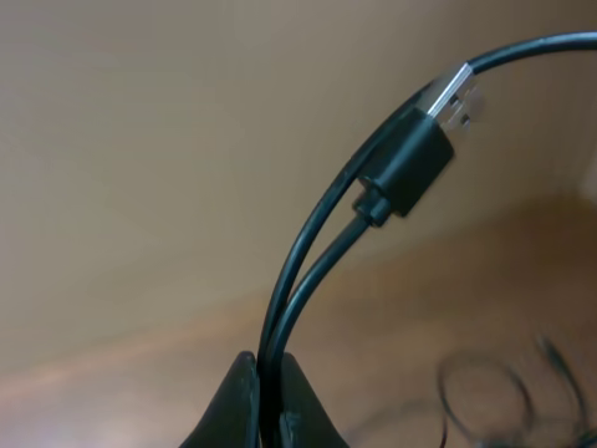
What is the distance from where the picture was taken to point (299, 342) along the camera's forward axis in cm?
59.7

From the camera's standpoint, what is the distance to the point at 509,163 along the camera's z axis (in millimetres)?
624

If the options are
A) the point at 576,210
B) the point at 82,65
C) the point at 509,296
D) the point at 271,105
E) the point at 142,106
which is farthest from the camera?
the point at 576,210

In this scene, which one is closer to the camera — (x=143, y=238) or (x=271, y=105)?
(x=271, y=105)

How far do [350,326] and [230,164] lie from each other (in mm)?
294

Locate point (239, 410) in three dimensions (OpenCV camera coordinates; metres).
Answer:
(-0.010, 0.030, 0.065)

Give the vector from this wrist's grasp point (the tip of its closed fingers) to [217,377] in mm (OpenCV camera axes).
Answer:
(-112, 189, 486)

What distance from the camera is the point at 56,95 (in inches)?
15.19

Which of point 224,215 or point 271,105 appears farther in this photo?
point 224,215

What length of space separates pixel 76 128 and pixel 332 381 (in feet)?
1.45

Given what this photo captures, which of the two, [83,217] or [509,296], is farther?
[509,296]

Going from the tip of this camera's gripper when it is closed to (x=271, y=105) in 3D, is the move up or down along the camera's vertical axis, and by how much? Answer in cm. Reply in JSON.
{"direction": "up", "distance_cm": 17.0}

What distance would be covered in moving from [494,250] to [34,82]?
652 millimetres

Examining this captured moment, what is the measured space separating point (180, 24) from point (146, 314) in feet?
1.45

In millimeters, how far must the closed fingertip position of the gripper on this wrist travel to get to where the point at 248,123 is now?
402

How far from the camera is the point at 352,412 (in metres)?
0.51

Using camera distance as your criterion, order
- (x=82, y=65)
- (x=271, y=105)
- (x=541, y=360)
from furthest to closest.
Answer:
(x=541, y=360) → (x=271, y=105) → (x=82, y=65)

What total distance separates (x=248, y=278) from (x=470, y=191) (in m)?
0.37

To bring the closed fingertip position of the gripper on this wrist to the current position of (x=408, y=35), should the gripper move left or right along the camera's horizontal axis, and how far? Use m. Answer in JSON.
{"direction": "right", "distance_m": 0.128}

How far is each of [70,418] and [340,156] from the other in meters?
0.55

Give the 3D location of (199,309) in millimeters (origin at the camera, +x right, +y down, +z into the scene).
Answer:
(-164, 141, 655)

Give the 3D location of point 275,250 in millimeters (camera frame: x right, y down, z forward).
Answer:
(-36, 41, 612)

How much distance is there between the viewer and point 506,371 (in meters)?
0.52

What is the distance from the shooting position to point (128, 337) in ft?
2.15

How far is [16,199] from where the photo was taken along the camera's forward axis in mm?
444

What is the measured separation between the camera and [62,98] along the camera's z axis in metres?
0.39

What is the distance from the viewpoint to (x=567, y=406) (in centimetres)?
48.1
